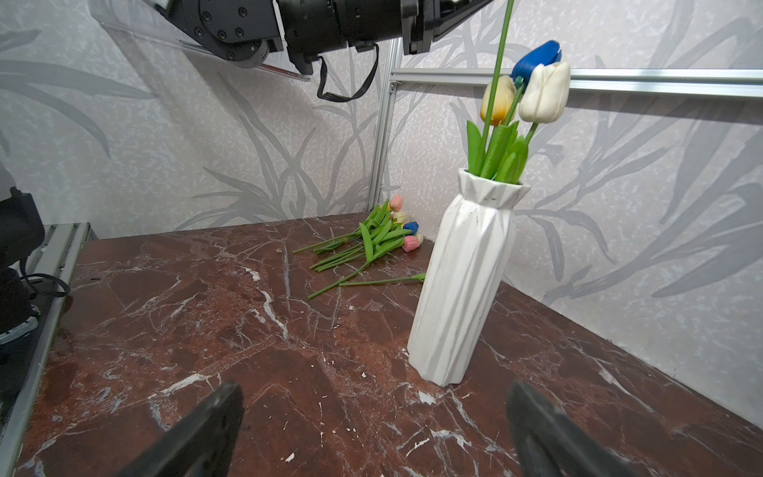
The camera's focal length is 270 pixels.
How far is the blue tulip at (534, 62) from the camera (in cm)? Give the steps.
Actual size ~ 5.2 cm
Edges: (512, 77), (560, 46)
Apparent size = sqrt((560 - 512)**2 + (77 - 46)**2) = 57 px
Distance from the camera = focal length * actual size / apparent size = 270 * 5.2 / 57 = 24.6 cm
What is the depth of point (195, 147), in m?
0.612
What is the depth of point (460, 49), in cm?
66.5
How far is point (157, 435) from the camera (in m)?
0.244
